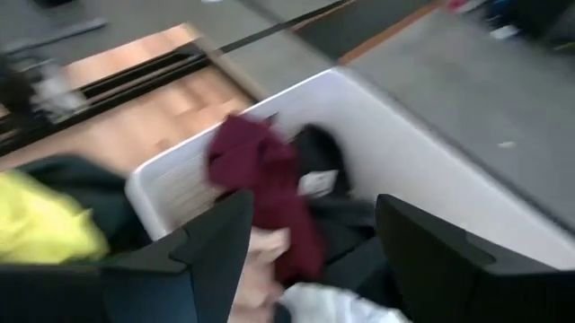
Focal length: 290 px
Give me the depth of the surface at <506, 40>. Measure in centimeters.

247.6 cm

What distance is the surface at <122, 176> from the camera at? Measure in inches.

14.6 in

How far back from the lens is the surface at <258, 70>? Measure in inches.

75.1 in

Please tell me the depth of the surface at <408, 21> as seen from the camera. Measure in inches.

97.5 in

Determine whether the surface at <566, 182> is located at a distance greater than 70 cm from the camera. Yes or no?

yes

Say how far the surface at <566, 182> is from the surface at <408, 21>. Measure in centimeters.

165.3 cm

